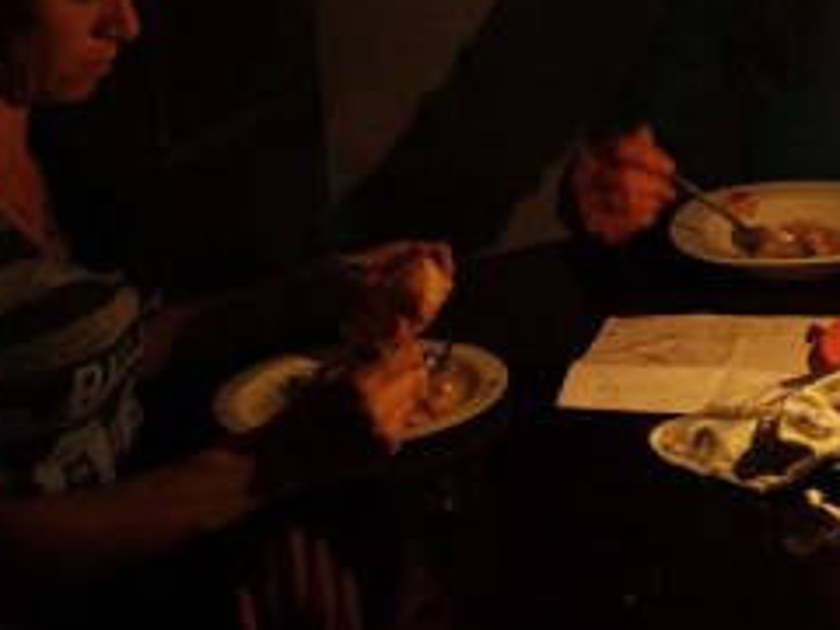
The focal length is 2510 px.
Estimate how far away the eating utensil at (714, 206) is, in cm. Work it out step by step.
Edges: (676, 189), (764, 247)
Real size ≈ 10.0 cm
Apparent size = √((764 - 676)² + (247 - 189)²) = 105 px
Depth = focal length · real size / apparent size = 2510 · 10.0 / 105 = 239.0 cm
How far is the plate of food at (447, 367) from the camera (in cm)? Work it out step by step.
Edges: (213, 411), (508, 380)
Real size ≈ 24.4 cm
Apparent size = √((508 - 213)² + (411 - 380)²) = 297 px
Depth = focal length · real size / apparent size = 2510 · 24.4 / 297 = 206.2 cm
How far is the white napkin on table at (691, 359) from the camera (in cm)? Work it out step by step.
Edges: (569, 366), (808, 366)
Real size ≈ 20.3 cm
Apparent size = 808 - 569 = 239 px
Depth = focal length · real size / apparent size = 2510 · 20.3 / 239 = 213.2 cm
